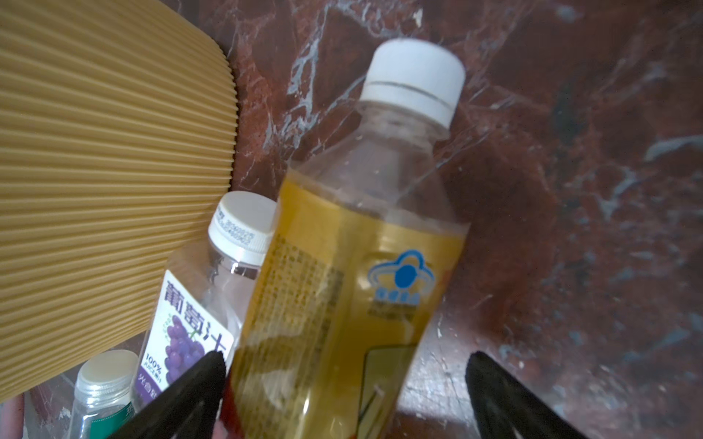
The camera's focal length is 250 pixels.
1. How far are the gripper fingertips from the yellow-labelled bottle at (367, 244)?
6 cm.
